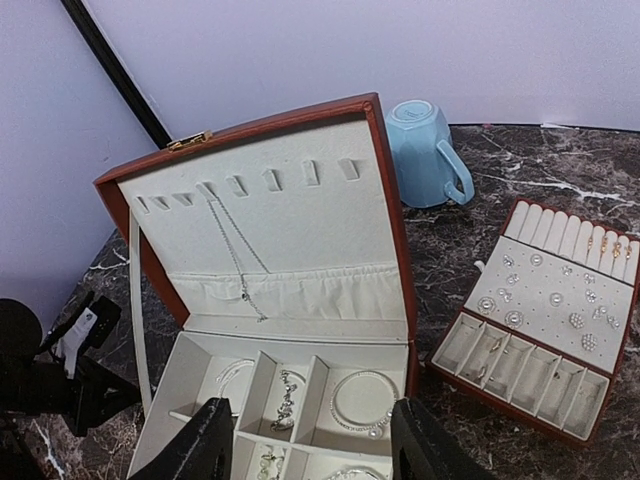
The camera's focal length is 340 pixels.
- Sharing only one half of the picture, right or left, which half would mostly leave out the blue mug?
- Left.
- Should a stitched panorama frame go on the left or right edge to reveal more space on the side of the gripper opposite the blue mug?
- Left.
